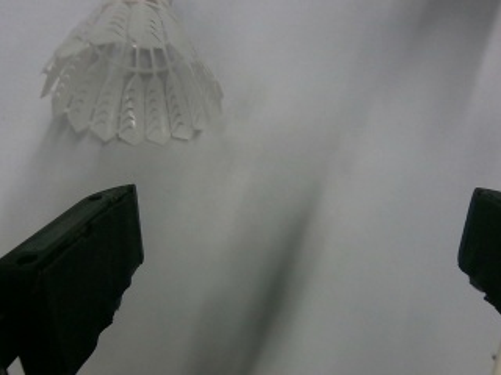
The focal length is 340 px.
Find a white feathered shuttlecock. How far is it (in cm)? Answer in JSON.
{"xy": [133, 88], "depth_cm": 16.1}
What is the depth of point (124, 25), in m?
0.163
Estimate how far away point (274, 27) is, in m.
0.171
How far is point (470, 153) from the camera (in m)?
0.176
